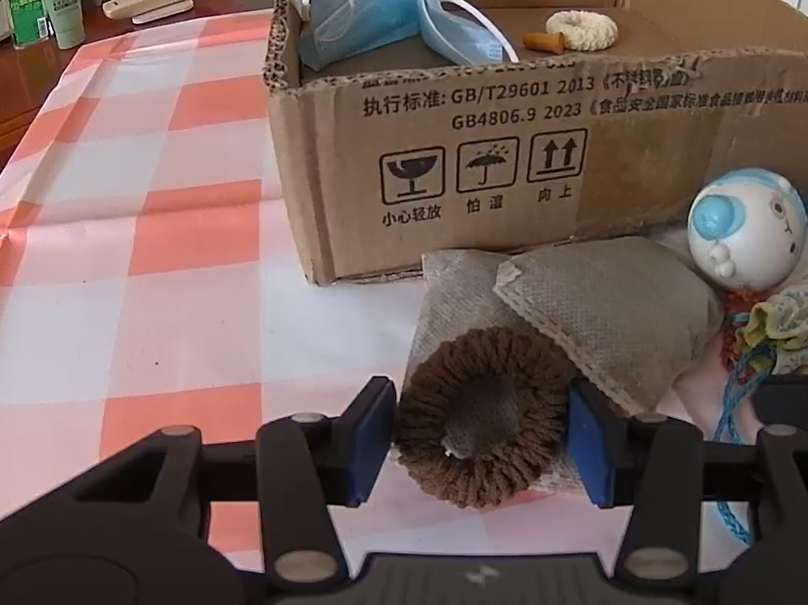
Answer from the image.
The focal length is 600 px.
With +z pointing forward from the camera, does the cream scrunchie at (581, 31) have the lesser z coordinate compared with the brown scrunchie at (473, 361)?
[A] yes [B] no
B
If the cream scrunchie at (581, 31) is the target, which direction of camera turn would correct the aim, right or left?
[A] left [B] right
B
